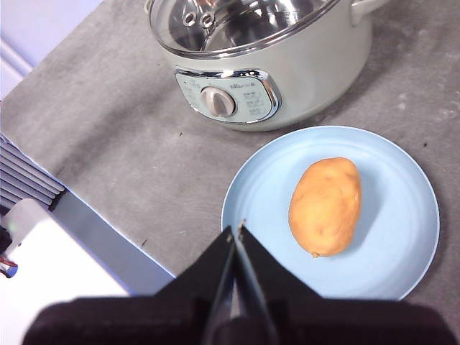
<question>Sorting the image centre and the potato by x descending, which comes first, the object or the centre?</question>
<answer>the object</answer>
<question>Suppose a half-photo thumbnail must exclude the potato. Which half, right or left, should it show?</question>
<answer>left</answer>
